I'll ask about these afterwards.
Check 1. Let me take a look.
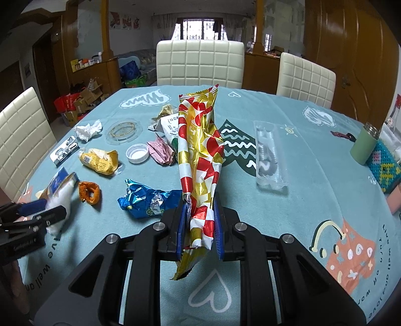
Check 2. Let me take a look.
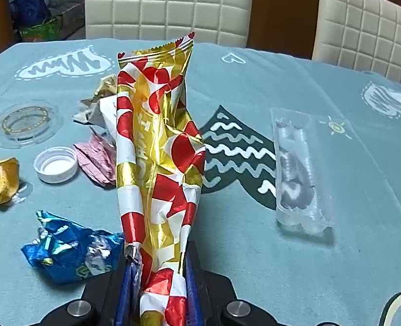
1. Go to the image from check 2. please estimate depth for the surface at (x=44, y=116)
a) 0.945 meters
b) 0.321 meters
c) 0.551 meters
b) 0.321 meters
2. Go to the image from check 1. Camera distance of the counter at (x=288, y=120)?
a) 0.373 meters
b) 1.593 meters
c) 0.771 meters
a) 0.373 meters
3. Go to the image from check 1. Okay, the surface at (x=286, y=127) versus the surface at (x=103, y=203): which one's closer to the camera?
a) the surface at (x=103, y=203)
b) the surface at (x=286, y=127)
a) the surface at (x=103, y=203)
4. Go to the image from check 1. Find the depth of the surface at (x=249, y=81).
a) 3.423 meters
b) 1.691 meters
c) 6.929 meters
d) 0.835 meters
b) 1.691 meters
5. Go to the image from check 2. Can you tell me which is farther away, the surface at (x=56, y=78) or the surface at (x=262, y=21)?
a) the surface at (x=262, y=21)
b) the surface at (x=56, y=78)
a) the surface at (x=262, y=21)
